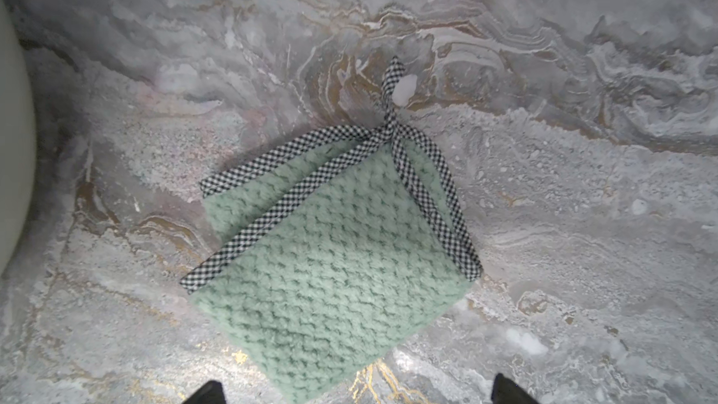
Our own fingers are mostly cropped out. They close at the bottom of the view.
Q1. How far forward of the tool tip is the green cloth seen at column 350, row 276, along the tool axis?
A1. 7.4 cm.

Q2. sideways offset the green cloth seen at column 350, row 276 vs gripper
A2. 0.8 cm left.

